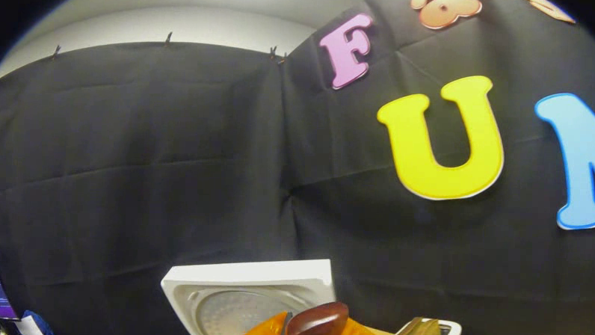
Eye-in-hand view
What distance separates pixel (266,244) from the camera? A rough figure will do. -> The depth of pixel (266,244) is 86 cm.
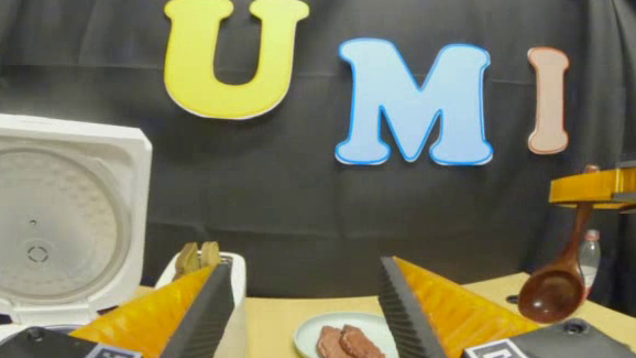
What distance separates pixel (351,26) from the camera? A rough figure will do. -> The depth of pixel (351,26) is 76 cm.
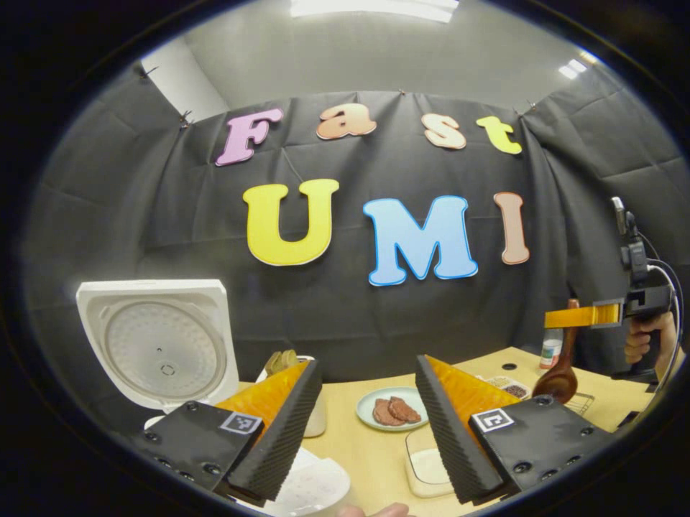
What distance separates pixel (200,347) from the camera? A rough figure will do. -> The depth of pixel (200,347) is 29 cm.
